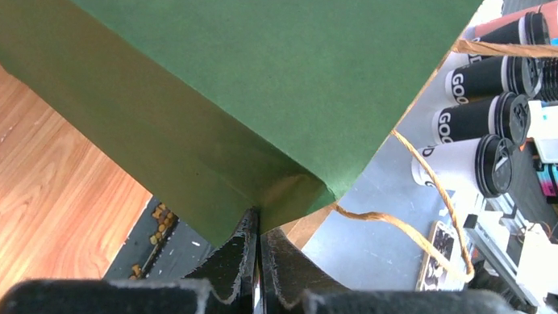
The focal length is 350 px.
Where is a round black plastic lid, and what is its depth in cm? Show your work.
Pixel: (493, 158)
Edges: (493, 135), (493, 197)
Span in pixels = 197 − 135 = 62 px
Physical span ≈ 8.5 cm
Distance from the camera = focal length × physical span ÷ span in pixels = 350 × 8.5 ÷ 62 = 48.0 cm
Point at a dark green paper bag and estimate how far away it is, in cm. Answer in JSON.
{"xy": [237, 81], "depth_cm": 10.1}
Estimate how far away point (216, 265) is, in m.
0.085
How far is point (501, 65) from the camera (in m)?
0.541
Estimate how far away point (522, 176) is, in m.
3.047
